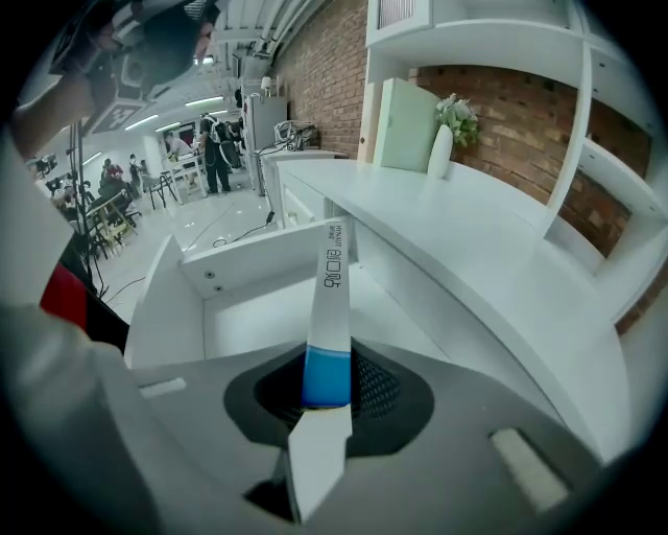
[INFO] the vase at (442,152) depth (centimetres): 45.1
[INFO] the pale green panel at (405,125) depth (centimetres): 43.3
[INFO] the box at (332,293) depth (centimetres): 10.6
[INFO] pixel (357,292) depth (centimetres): 25.6
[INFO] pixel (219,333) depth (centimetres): 17.8
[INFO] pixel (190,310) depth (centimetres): 16.1
